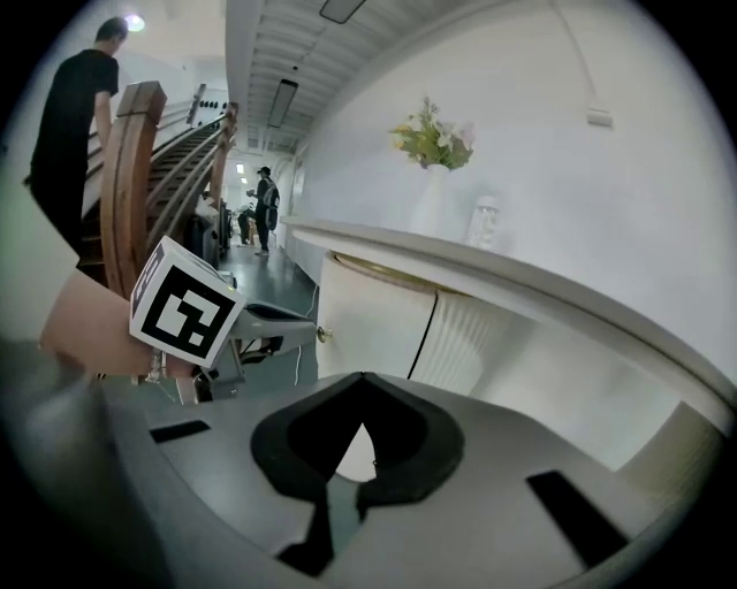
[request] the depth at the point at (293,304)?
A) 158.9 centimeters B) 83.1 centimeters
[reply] A
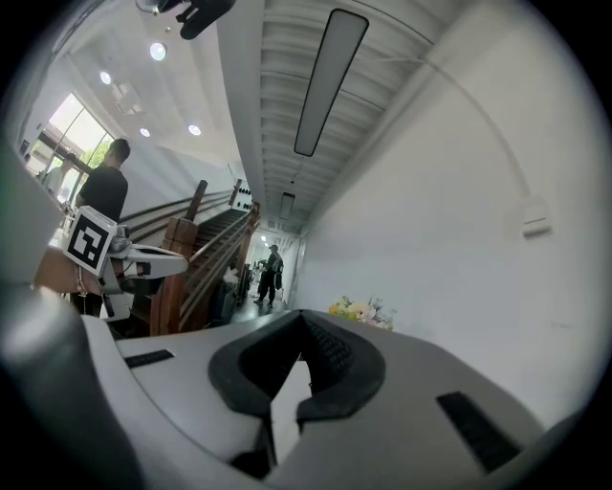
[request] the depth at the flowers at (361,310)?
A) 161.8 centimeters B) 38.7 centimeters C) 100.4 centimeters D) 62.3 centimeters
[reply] B
